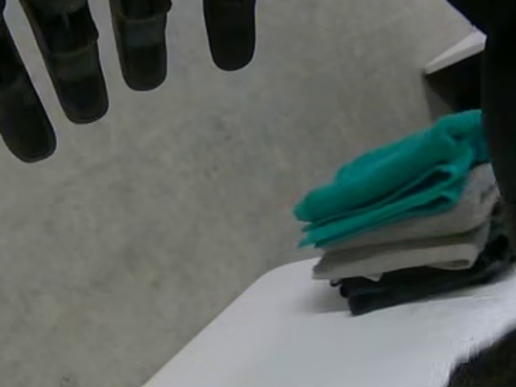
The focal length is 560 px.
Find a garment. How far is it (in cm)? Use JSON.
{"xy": [455, 251], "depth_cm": 56.5}
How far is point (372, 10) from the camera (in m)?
1.479
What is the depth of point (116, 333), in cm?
78.9
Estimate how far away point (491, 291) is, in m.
0.567
